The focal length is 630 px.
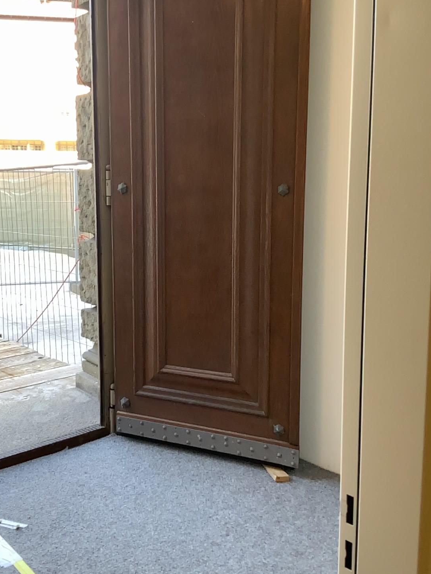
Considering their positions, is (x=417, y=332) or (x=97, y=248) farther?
(x=97, y=248)

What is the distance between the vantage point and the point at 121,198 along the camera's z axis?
361cm

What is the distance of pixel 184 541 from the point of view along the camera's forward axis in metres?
2.77

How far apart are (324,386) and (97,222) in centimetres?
159

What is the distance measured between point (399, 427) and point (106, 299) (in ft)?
9.76

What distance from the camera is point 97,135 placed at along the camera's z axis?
3582 mm

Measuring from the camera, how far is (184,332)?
3.57m

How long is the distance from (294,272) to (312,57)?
1.11 m

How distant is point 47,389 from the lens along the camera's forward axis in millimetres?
4594

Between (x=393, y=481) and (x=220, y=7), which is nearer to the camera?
(x=393, y=481)

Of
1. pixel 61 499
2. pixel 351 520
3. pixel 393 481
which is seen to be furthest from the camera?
pixel 61 499

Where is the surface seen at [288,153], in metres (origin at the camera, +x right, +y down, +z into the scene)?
(0.36, -0.66, 3.14)

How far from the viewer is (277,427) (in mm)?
3417

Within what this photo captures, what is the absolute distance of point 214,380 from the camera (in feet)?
11.6

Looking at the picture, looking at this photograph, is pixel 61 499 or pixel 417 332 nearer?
pixel 417 332

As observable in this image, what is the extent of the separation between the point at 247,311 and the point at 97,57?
64.9 inches

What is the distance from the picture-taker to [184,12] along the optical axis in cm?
328

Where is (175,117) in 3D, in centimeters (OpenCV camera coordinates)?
(-22, -91, 338)

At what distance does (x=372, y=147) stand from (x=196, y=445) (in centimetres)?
296

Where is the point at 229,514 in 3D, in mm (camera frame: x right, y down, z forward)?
(63, 1064, 3002)

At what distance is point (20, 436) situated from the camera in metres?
3.74

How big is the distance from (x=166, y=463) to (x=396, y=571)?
104 inches

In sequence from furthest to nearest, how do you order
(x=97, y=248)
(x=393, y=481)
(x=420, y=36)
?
1. (x=97, y=248)
2. (x=393, y=481)
3. (x=420, y=36)
